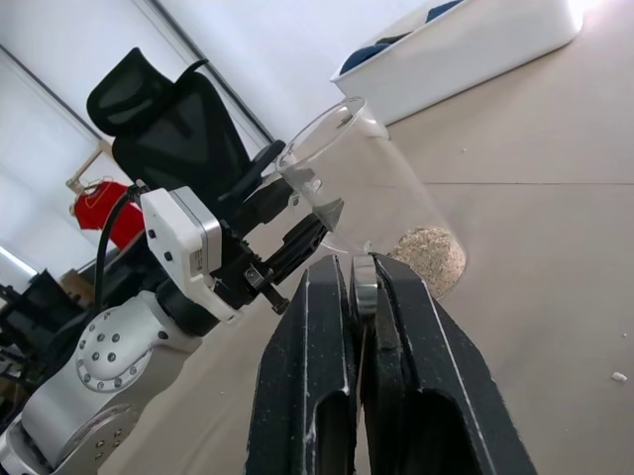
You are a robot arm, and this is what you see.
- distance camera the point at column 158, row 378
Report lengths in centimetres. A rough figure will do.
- 25 cm.
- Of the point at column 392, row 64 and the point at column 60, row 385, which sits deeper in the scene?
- The point at column 392, row 64.
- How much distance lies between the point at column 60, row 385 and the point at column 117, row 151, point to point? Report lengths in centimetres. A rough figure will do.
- 106 cm.
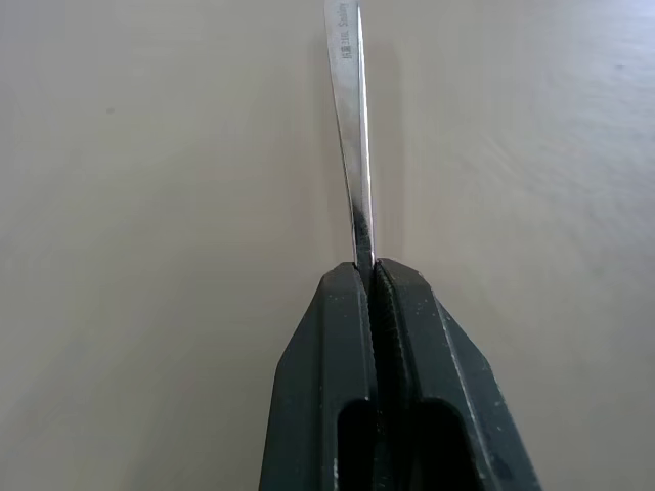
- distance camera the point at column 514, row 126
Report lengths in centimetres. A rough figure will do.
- 12 cm.
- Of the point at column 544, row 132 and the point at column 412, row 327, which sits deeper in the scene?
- The point at column 544, row 132.
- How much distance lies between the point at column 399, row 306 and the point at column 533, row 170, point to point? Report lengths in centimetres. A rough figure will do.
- 7 cm.
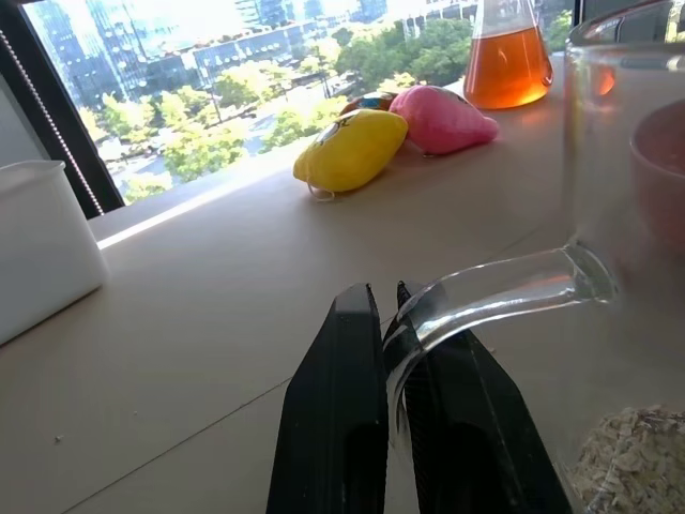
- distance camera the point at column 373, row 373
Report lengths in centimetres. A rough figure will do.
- 7 cm.
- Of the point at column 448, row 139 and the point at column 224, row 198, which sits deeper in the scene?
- The point at column 224, row 198.
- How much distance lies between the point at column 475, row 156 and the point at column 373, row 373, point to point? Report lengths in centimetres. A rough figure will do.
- 34 cm.
